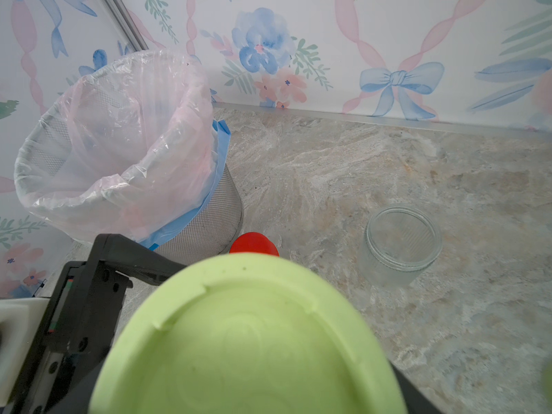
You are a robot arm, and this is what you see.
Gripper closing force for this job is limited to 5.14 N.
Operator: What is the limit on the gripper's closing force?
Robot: The closing force is limited to 5.14 N.
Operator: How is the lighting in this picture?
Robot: Soft and fairly even
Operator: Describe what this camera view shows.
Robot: A light green round object fills the bottom of the view, with a dark gripper part to its left. Behind it, a mesh bin lined with a clear plastic bag, a clear glass jar and a partly hidden red object sit on a marbled surface. The wall behind has a pattern of flowers and bows in pink, blue and green.
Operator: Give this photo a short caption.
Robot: Gripper view of a lined bin and glass jar
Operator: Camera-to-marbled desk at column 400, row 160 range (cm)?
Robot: 50.6 cm
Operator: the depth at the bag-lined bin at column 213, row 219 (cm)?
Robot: 37.6 cm
